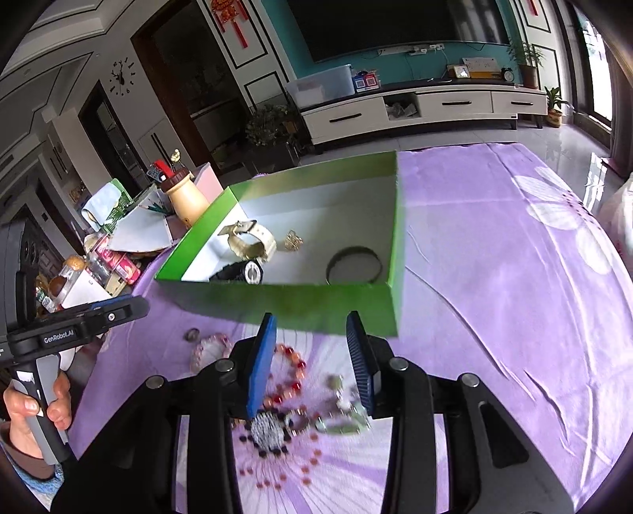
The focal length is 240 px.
- To get to the cream watch, must the purple cloth at (517, 293) move right or left in the picture?
A: right
B: left
- B: left
- Pretend the robot grabs the green box at (339, 204) and brings it to the purple cloth at (517, 293). Does the gripper carry it left or right in the frame?
A: right
B: left
- A: right
- Is the width of the cream watch shorter than 0.12 m?
A: No
B: Yes
- B: Yes
